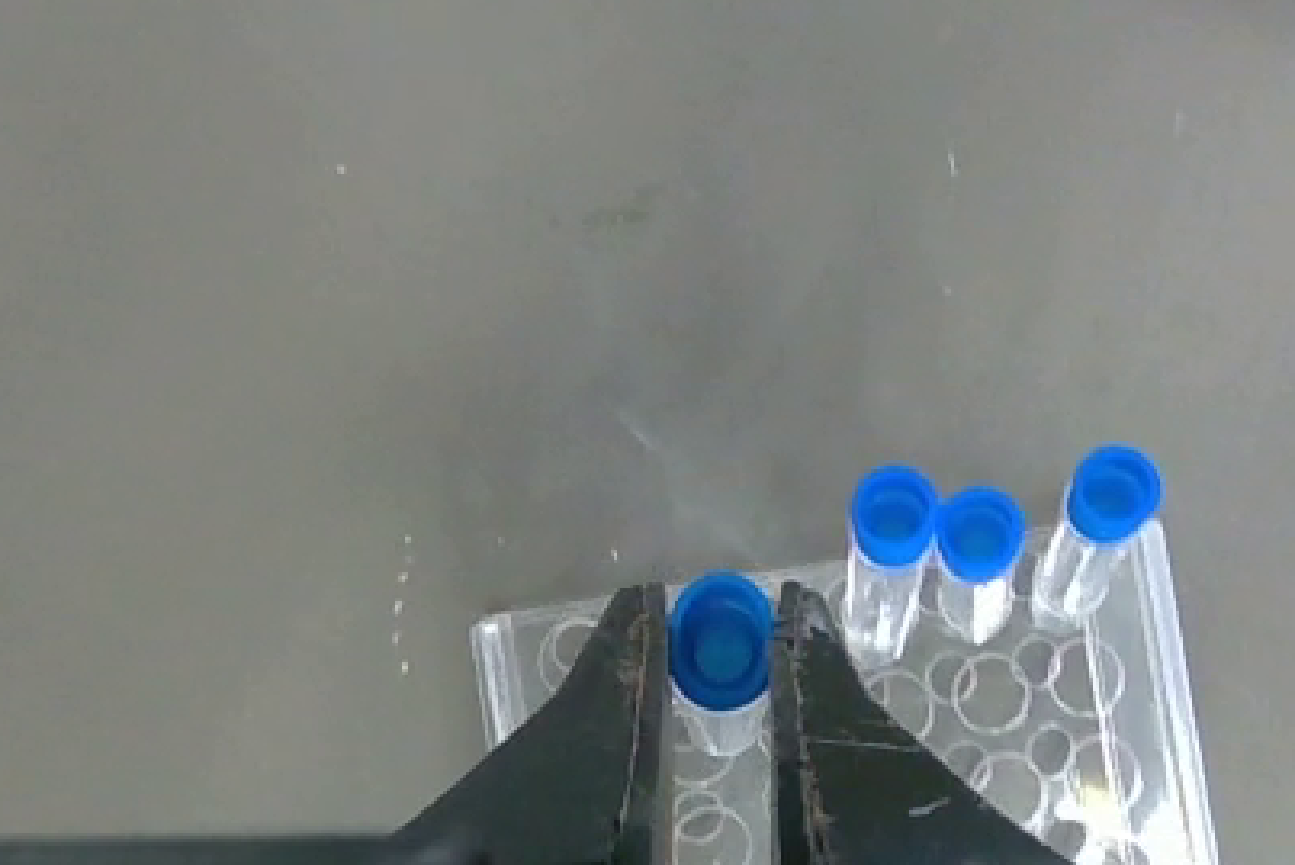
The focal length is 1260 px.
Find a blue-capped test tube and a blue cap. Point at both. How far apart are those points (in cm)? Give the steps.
Blue-capped test tube: at (978, 525), depth ≈ 18.6 cm
Blue cap: at (1113, 493), depth ≈ 18.9 cm
Difference in the image plane ≈ 2.1 cm
Depth difference = 18.9 − 18.6 = 0.3 cm
Distance = √(difference in the image plane² + depth difference²) = √(2.1² + 0.3²) = 2.1 cm
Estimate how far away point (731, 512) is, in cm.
26.6
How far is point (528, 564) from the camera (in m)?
0.26
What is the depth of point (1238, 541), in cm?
27.8
